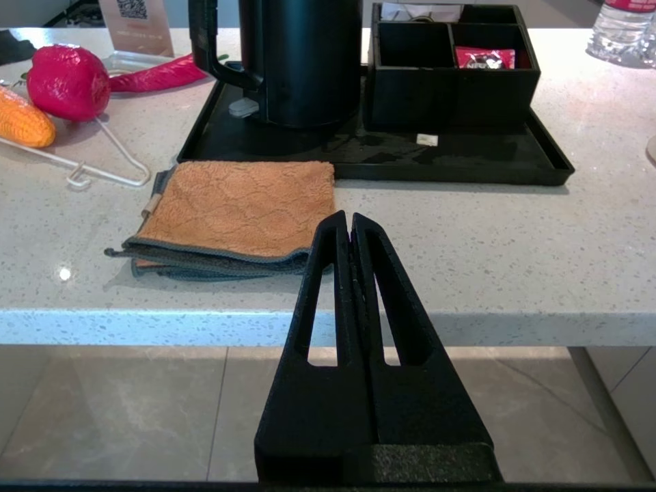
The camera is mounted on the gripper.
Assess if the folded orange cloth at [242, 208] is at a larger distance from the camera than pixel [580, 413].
no
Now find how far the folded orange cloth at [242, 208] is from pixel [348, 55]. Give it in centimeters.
Roughly 21.3 cm.
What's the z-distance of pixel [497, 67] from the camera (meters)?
Looks like 0.502 m.
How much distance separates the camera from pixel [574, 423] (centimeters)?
Roughly 117.7 cm.
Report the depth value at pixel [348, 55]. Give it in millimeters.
451 mm.
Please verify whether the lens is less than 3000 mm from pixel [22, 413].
yes
